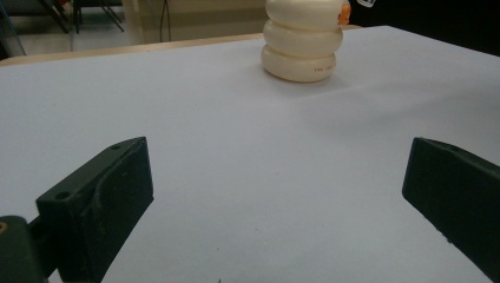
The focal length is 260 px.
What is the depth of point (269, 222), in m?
0.16
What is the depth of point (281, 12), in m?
0.29
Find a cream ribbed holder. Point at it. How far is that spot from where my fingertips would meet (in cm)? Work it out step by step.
Where the fingertips would meet: pixel (272, 146), depth ≈ 11.2 cm
Cream ribbed holder: pixel (302, 31), depth ≈ 29.9 cm
Ahead = object depth − fingertip depth = 29.9 − 11.2 = 18.7 cm
Right of the fingertips ≈ 5.2 cm
Down from the fingertips ≈ -13.1 cm
Total distance = √(ahead² + right² + down²) = √(18.7² + 5.2² + (-13.1)²) = 23.4 cm
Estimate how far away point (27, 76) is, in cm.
30.3
